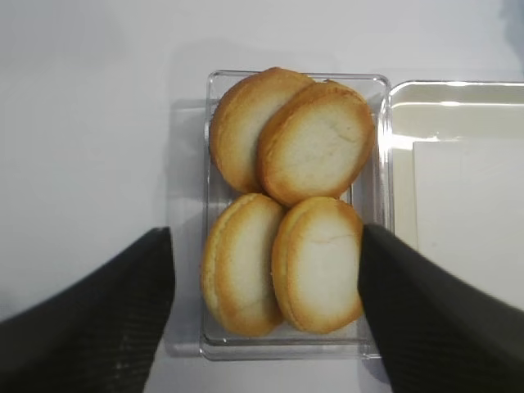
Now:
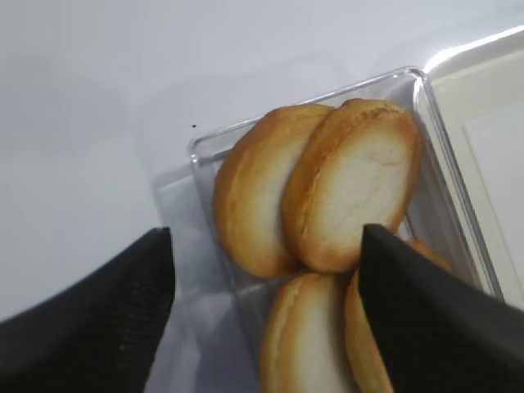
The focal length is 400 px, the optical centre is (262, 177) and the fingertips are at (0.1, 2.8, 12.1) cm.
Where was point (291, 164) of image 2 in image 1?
[276, 107]
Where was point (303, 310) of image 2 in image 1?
[251, 212]
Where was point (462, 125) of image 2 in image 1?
[410, 141]
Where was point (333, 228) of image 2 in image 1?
[291, 165]
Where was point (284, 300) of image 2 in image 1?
[240, 201]
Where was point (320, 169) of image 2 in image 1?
[293, 113]
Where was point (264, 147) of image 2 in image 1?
[260, 84]
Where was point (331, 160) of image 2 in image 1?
[303, 110]
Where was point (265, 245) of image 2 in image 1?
[240, 159]
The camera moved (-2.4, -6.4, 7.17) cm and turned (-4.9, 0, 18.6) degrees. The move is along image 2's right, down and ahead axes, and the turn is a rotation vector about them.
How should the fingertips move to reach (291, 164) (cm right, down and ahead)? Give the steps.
Same point in image 1: (276, 107)
Lens distortion: small
Without the rotation = (276, 107) rotated by (4.9, 0, -18.6) degrees = (247, 71)
Shift in y = 71 - 164 = -93 px
Pixels from centre = 71 - 177 = -106 px
Depth = (focal length · move down - pixels from centre · move ahead) / shift = (400 · (-6.4) - (-106) · 7.17) / (-93) = (-2560 - (-760.02)) / (-93) = -1799.98 / (-93) = 19.4 cm
Right of the camera = (x - centre x) · depth / focal length = (291 - 262) · 19.4 / 400 = 1.4 cm
Down from the camera = (y - centre y) · depth / focal length = (164 - 177) · 19.4 / 400 = -0.6 cm
Offset = (right, down, depth) - fingertips = (1.4, -0.6, 19.4) - (0.1, 2.8, 12.1) = (1.3, -3.4, 7.3) cm
Would the fingertips close on that exact spot? no
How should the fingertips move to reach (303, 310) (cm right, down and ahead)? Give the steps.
Same point in image 1: (251, 212)
Lens distortion: small
Without the rotation = (251, 212) rotated by (4.9, 0, -18.6) degrees = (257, 180)
Shift in y = 180 - 310 = -130 px
Pixels from centre = 180 - 177 = 3 px
Depth = (focal length · move down - pixels from centre · move ahead) / shift = (400 · (-6.4) - 3 · 7.17) / (-130) = (-2560 - 21.51) / (-130) = -2581.51 / (-130) = 19.9 cm
Right of the camera = (x - centre x) · depth / focal length = (303 - 262) · 19.9 / 400 = 2.0 cm
Down from the camera = (y - centre y) · depth / focal length = (310 - 177) · 19.9 / 400 = 6.6 cm
Offset = (right, down, depth) - fingertips = (2.0, 6.6, 19.9) - (0.1, 2.8, 12.1) = (1.9, 3.8, 7.8) cm
Would the fingertips close on that exact spot? no
